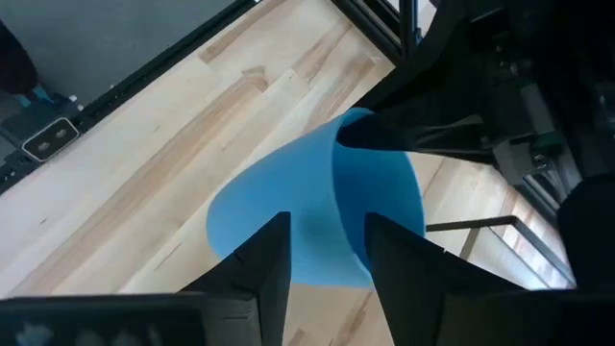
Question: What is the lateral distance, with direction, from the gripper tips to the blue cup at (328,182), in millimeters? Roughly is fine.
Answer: 3 mm to the left

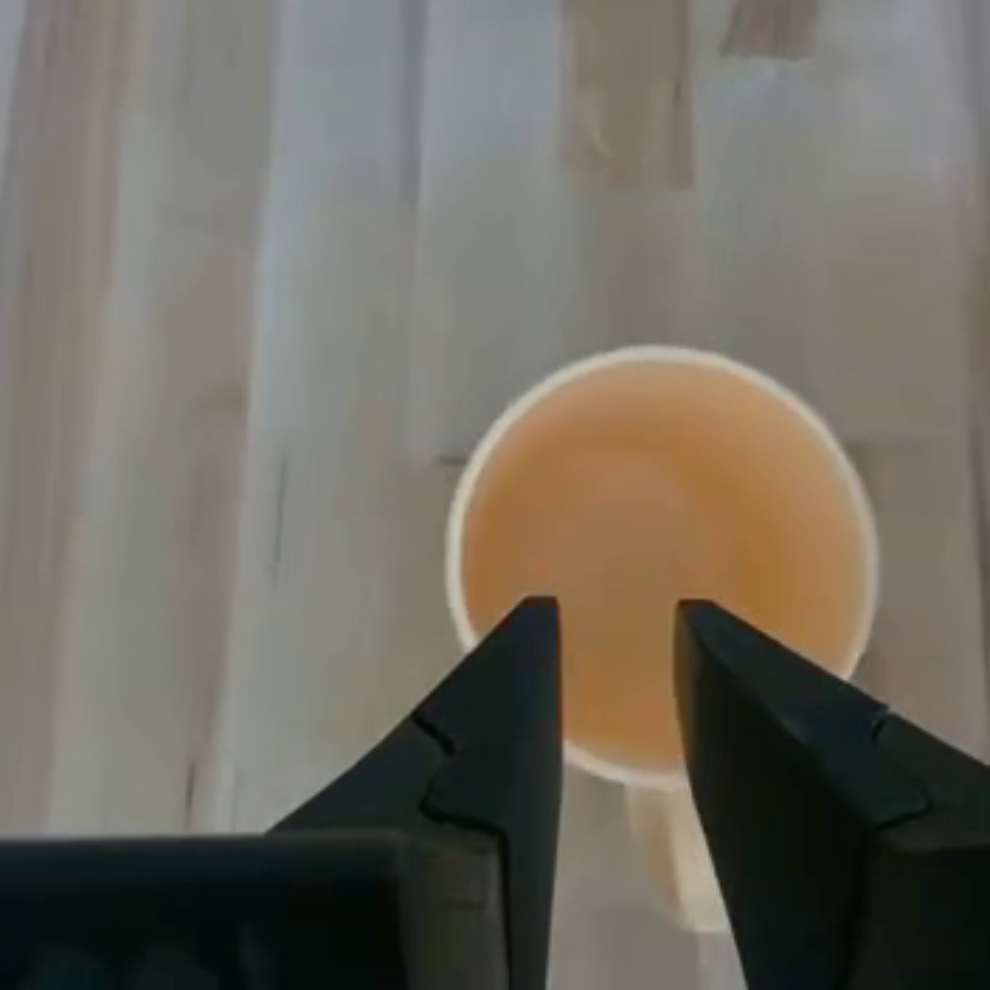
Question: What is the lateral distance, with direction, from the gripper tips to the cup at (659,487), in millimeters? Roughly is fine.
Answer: 20 mm to the right

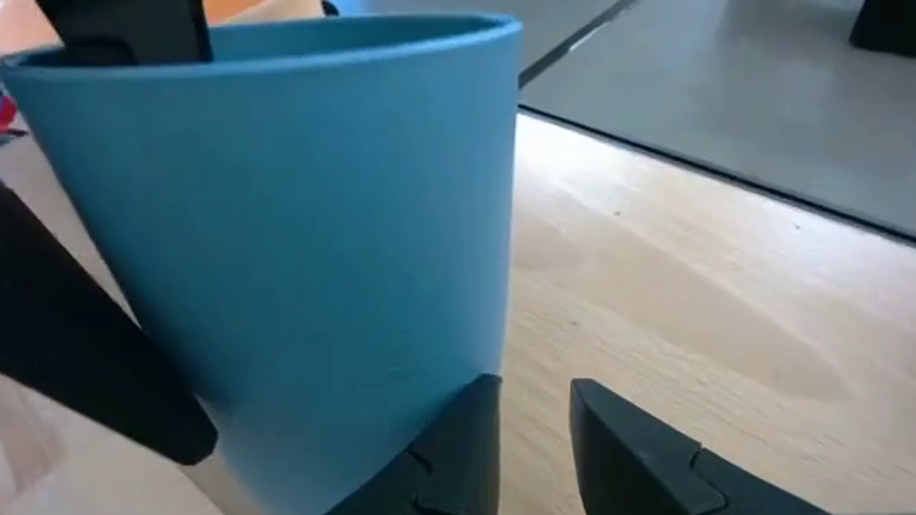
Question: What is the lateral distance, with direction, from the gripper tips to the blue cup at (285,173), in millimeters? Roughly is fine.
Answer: 36 mm to the left

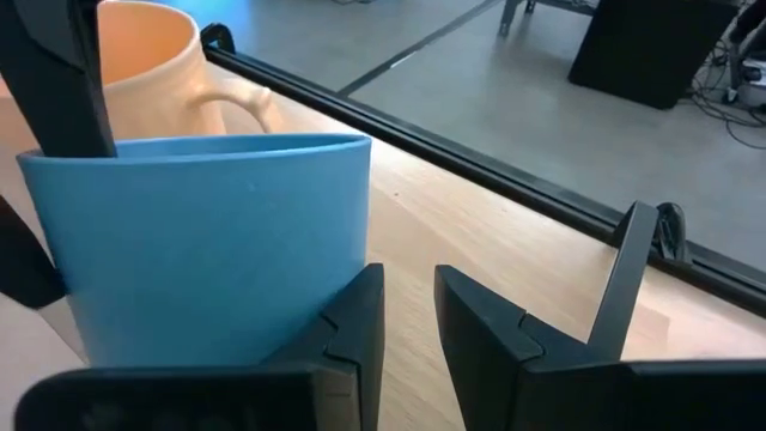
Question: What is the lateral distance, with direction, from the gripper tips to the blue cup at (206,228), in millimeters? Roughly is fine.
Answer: 42 mm to the left

